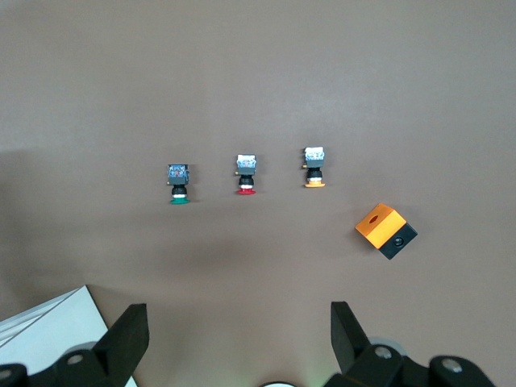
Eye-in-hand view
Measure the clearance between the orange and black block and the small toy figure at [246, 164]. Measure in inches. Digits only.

8.2

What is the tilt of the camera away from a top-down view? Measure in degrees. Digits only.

9

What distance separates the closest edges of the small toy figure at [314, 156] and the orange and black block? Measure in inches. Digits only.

4.1

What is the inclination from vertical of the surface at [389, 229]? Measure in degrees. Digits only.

86

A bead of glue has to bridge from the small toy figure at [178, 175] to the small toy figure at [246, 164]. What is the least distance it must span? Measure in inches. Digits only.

3.7

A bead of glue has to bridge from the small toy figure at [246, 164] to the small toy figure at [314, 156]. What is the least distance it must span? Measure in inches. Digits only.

3.8

